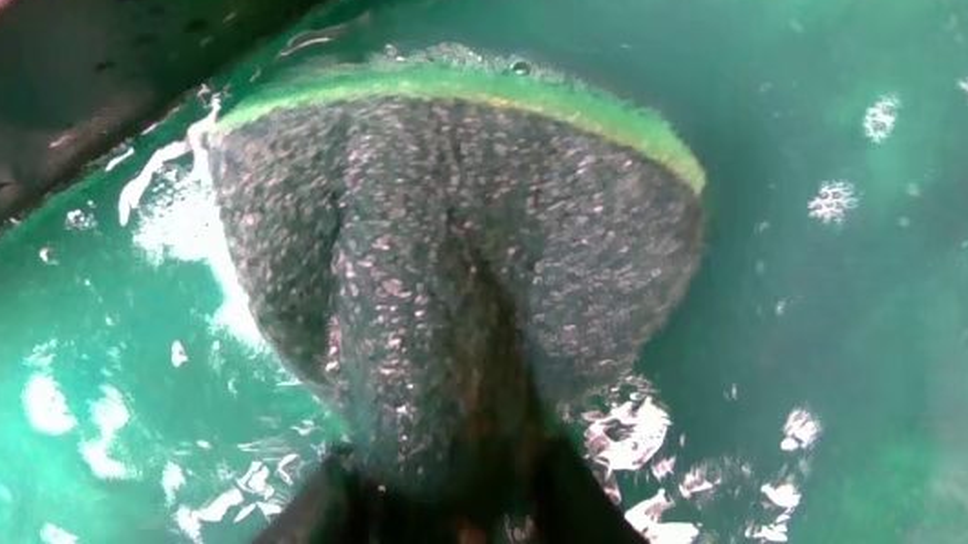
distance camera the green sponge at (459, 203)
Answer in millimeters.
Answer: 77 mm
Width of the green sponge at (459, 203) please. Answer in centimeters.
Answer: 6.0 cm
